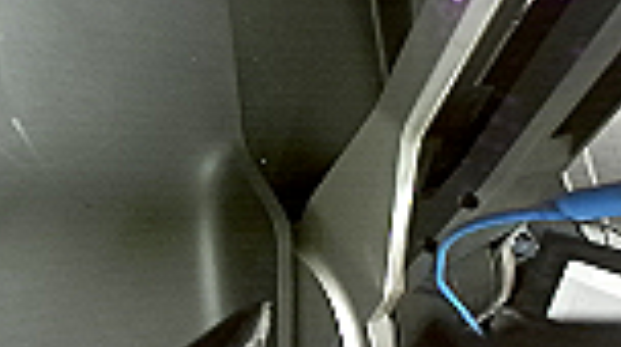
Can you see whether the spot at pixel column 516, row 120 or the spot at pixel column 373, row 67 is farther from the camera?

the spot at pixel column 373, row 67

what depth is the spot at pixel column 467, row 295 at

about 27.8 centimetres

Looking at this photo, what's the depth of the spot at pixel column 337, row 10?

about 33.8 centimetres

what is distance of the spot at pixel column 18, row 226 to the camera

about 17.7 centimetres

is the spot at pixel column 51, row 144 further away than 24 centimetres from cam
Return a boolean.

false

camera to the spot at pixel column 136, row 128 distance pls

about 20.6 centimetres

